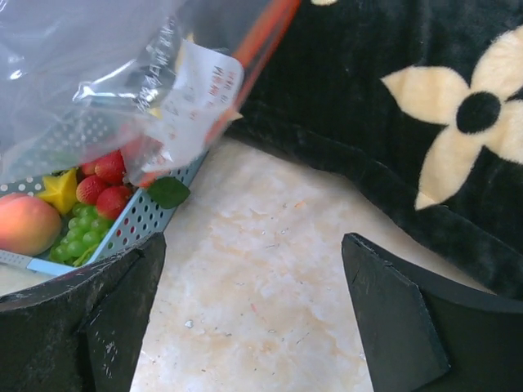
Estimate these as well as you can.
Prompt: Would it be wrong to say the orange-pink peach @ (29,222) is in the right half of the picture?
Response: yes

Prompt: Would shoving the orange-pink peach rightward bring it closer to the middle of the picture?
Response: yes

